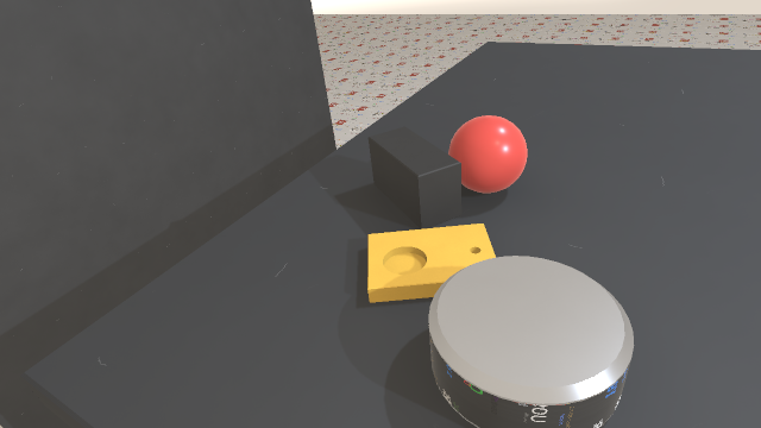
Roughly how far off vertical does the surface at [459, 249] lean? ~90 deg
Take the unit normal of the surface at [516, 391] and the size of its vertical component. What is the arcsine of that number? ~45 deg
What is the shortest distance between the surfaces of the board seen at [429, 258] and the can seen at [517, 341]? ~0.008m
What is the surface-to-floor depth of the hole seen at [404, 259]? ~0.005m
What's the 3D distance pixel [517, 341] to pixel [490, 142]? ~0.163m
